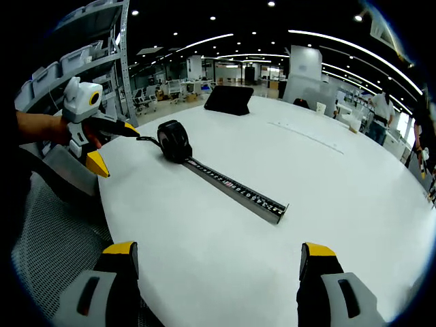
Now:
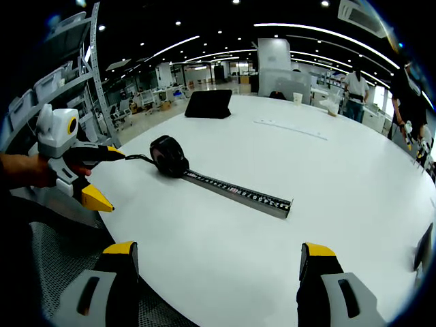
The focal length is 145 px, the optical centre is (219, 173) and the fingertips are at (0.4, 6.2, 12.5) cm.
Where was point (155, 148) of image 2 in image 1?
[162, 131]
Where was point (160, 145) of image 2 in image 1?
[166, 128]
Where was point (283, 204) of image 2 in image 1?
[277, 208]
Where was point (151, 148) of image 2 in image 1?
[158, 130]
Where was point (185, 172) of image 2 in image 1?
[187, 159]
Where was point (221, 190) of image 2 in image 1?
[217, 182]
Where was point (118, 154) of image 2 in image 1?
[132, 132]
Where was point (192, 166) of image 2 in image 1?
[195, 155]
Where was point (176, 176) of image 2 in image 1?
[177, 161]
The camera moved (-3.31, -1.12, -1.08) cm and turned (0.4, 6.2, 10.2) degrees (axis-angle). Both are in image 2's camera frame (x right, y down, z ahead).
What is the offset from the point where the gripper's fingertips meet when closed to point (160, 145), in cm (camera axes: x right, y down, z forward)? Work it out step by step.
Same point in image 1: (166, 128)
Lens distortion: small
Without the rotation = (166, 128) rotated by (-0.4, -6.2, -10.2) degrees = (140, 139)
Shift in x = 140 − 160 = -20 px
Pixels from centre = 140 − 219 = -79 px
Depth = (focal length × move right − pixels from centre × move ahead) / shift = (145 × (-3.31) − (-79) × (-1.08)) / (-20) = (-479.95 − 85.32) / (-20) = -565.27 / (-20) = 28.3 cm
Right of the camera ≈ -12.4 cm
Down from the camera ≈ -5.8 cm
Offset = (right, down, depth) − fingertips = (-12.4, -5.8, 28.3) − (0.4, 6.2, 12.5) = (-12.8, -12.0, 15.8) cm
If I closed now, would that point be between the fingertips? no
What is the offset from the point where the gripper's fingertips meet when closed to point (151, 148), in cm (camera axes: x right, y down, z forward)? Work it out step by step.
Same point in image 1: (158, 130)
Lens distortion: small
Without the rotation = (158, 130) rotated by (-0.4, -6.2, -10.2) degrees = (132, 142)
Shift in x = 132 − 151 = -19 px
Pixels from centre = 132 − 219 = -87 px
Depth = (focal length × move right − pixels from centre × move ahead) / shift = (145 × (-3.31) − (-87) × (-1.08)) / (-19) = (-479.95 − 93.96) / (-19) = -573.91 / (-19) = 30.2 cm
Right of the camera ≈ -15.6 cm
Down from the camera ≈ -5.6 cm
Offset = (right, down, depth) − fingertips = (-15.6, -5.6, 30.2) − (0.4, 6.2, 12.5) = (-16.0, -11.8, 17.7) cm
If I closed now, would that point be between the fingertips? no
